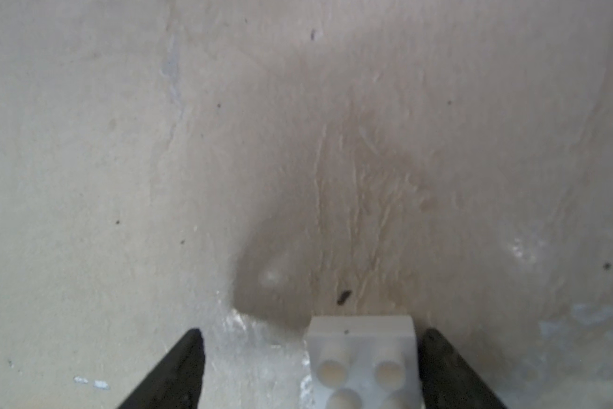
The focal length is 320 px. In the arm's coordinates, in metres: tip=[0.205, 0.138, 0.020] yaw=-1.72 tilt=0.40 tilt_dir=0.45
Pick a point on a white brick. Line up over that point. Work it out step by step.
White brick: pixel (363, 374)
Spot straight below the gripper: (309, 355)
Offset right in the picture ≈ 0.017 m
Offset up in the picture ≈ -0.003 m
Picture right, in the arm's axes = (cos(yaw), sin(yaw)) = (cos(-1.72), sin(-1.72)) = (-0.149, -0.989)
Picture up, in the arm's axes = (-sin(yaw), cos(yaw)) = (0.989, -0.149)
Move = offset right × picture right + offset up × picture up = 0.017 × (-0.149, -0.989) + (-0.003) × (0.989, -0.149) = (-0.005, -0.016) m
Target = tip + move = (0.205, 0.138) + (-0.005, -0.016) = (0.200, 0.122) m
Length of the move = √((-0.005)² + (-0.016)²) = 0.017 m
Already lined up (within 0.02 m)? 0.017 < 0.02, so yes
